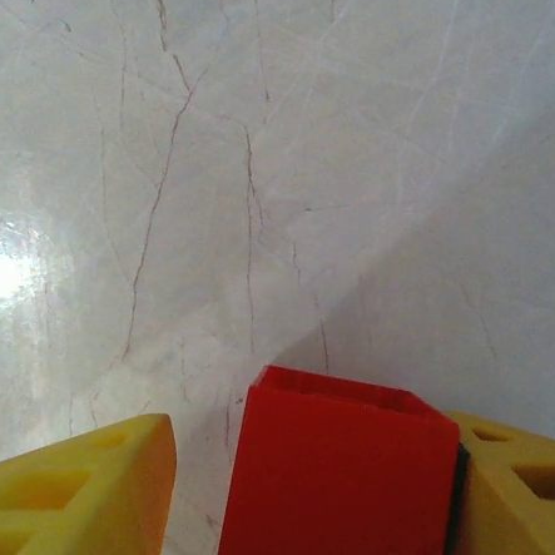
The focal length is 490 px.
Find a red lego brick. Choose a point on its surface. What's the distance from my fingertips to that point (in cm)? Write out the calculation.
Where the fingertips would meet: at (300, 441), depth ≈ 9.3 cm
Red lego brick: at (343, 466), depth ≈ 7.0 cm
Ahead = object depth − fingertip depth = 7.0 − 9.3 = -2.3 cm
Right of the fingertips ≈ 0.6 cm
Down from the fingertips ≈ -0.5 cm
Distance = √(ahead² + right² + down²) = √((-2.3)² + 0.6² + (-0.5)²) = 2.4 cm
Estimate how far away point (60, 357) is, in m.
0.104
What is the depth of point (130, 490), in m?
0.071
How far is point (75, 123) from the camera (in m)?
0.110
